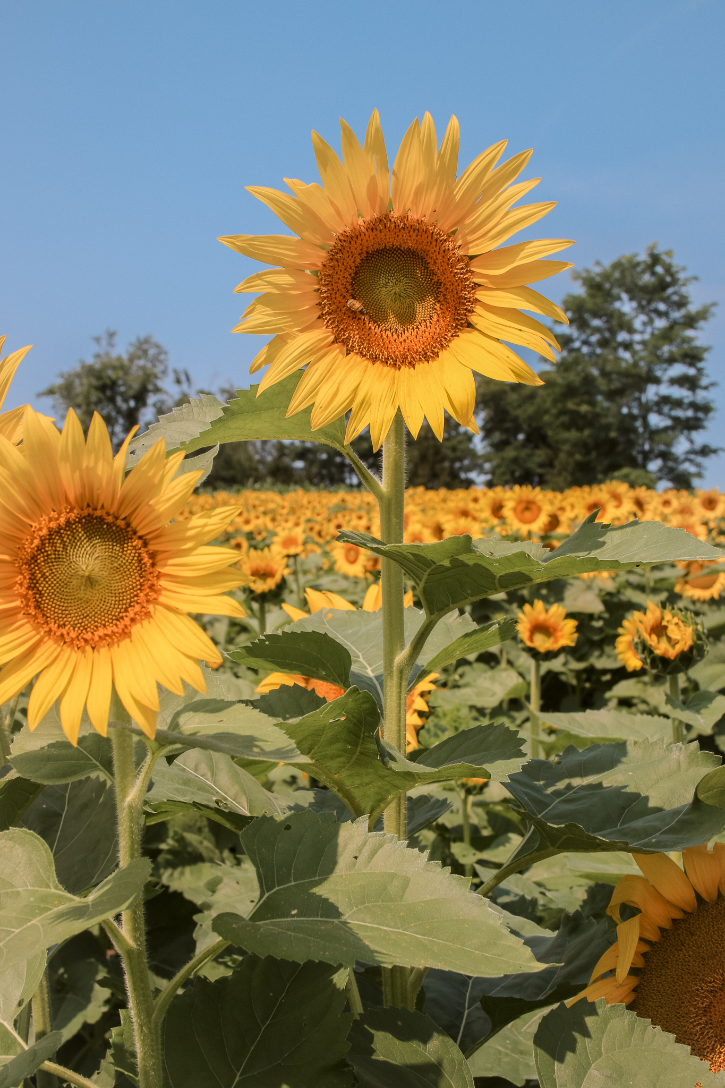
The estimated depth of the thick stalk seen at (x=392, y=604) from the camera is 29.0 inches.
In the real scene, the sunflower seen at (x=399, y=280) and the sunflower center disc seen at (x=395, y=289) are separated by 0.3 inches, point to point.
Measured across, the sunflower seen at (x=399, y=280) comes to 8.8 inches.
From the lens, the green leaf seen at (x=364, y=903) is about 23.6 inches away.
Side to side, the width of the sunflower center disc seen at (x=395, y=289) is about 4.0 inches.
